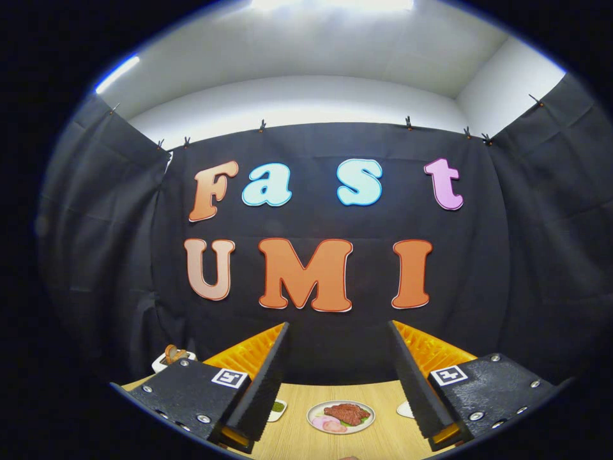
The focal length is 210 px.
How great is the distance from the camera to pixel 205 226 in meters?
0.922

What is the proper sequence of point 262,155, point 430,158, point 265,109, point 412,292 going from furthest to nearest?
1. point 265,109
2. point 262,155
3. point 430,158
4. point 412,292

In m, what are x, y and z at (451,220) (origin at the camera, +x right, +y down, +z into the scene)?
(0.613, -0.056, 0.742)

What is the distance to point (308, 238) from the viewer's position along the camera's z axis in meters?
0.813

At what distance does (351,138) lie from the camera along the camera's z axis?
93.3 cm

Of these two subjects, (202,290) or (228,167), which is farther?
(228,167)

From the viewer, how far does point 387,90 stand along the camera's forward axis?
4.351ft

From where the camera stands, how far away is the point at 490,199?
0.702m

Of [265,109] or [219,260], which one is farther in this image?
[265,109]

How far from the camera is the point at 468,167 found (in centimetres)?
78.0

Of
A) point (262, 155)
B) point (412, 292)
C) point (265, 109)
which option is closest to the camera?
point (412, 292)

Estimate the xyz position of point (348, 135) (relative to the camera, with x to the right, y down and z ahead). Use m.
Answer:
(0.192, -0.553, 0.945)

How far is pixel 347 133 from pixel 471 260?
36.01 inches

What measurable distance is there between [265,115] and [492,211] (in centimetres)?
157.1

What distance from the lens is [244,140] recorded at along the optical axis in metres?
1.048

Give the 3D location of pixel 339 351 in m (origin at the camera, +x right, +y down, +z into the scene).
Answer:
(0.112, 0.555, 0.700)

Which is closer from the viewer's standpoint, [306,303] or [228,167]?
[306,303]

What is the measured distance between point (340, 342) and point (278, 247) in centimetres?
50.1

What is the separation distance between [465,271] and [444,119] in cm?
144.8

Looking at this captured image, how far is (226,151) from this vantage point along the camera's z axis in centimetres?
104.2

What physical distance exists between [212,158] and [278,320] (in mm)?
1012

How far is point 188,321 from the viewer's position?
873 millimetres

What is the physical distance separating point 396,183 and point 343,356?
86.8cm
